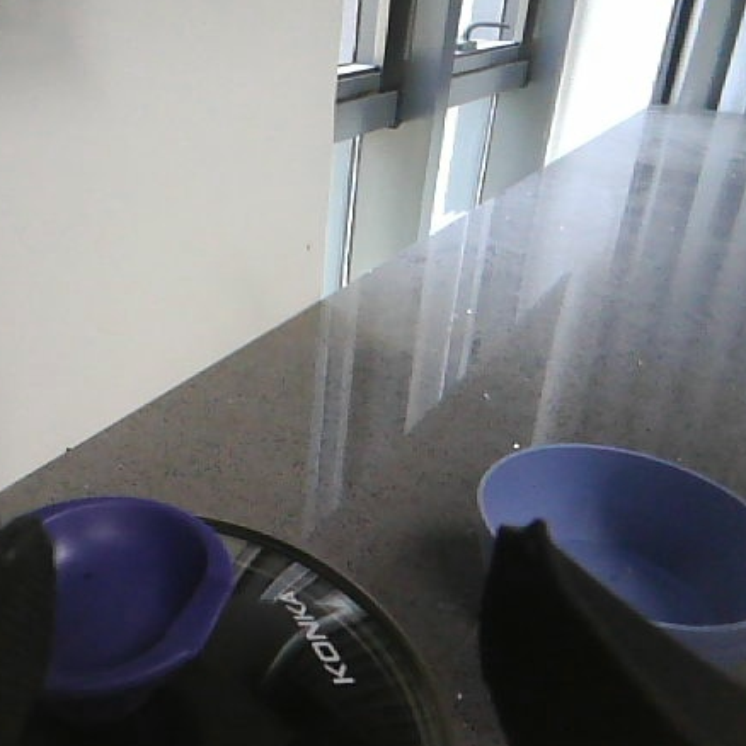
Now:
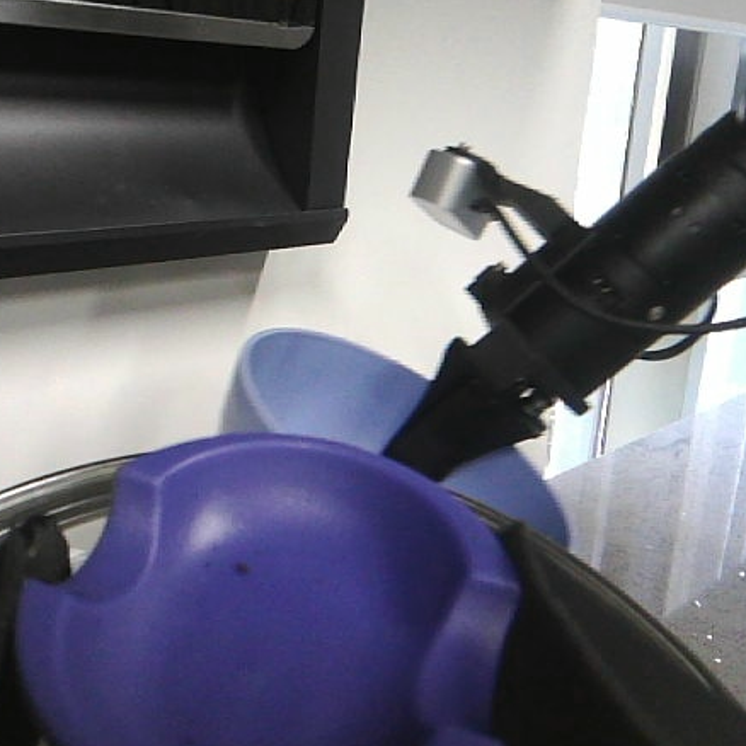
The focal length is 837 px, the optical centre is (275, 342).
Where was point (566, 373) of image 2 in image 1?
moved
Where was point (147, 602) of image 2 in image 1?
moved
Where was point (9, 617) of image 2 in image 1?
on the gripper
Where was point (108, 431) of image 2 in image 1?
out of view
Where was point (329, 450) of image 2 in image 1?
moved
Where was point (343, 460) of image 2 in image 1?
moved
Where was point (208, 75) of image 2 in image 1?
out of view
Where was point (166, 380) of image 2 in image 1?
out of view
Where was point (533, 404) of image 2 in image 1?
moved
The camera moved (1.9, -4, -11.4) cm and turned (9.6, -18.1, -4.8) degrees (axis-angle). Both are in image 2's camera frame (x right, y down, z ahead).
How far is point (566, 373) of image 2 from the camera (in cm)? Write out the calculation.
In image 1: it moved, so can't triangulate
Depth ≈ 34.2 cm
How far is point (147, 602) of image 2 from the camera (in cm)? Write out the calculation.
In image 1: it moved, so can't triangulate
Depth ≈ 10.0 cm
